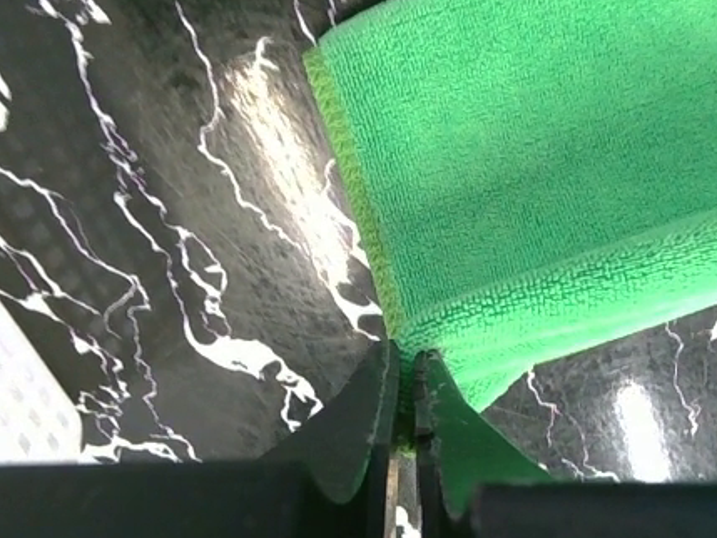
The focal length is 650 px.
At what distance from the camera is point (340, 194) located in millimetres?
213

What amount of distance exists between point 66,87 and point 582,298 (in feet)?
0.53

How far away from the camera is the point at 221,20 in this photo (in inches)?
7.55

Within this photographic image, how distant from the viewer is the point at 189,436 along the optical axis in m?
0.26

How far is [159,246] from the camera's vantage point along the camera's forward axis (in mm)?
223

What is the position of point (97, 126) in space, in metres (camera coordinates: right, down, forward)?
(-0.079, -0.044, 0.206)

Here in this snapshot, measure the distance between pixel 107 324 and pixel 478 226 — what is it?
0.14 metres

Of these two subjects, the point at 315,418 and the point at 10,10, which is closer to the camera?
the point at 315,418

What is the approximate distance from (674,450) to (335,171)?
17.8 cm

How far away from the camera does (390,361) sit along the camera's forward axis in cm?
13.0

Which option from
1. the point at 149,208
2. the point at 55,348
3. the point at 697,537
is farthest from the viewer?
the point at 55,348

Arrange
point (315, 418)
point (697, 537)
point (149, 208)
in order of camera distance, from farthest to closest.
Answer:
point (149, 208), point (315, 418), point (697, 537)

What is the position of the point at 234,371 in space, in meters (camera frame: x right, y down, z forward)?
(-0.045, 0.038, 0.243)

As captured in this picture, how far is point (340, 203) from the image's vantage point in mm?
214

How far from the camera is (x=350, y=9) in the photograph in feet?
0.62

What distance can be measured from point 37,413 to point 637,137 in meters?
0.20

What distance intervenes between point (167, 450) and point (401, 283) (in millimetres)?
147

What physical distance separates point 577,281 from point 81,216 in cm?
16.0

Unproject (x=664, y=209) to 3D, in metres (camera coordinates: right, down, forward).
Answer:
(0.075, -0.015, 0.155)

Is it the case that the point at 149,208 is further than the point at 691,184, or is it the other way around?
the point at 149,208

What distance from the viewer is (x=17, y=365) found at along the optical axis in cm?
21.7

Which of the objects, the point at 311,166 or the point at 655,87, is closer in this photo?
the point at 655,87

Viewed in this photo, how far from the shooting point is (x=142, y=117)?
205mm
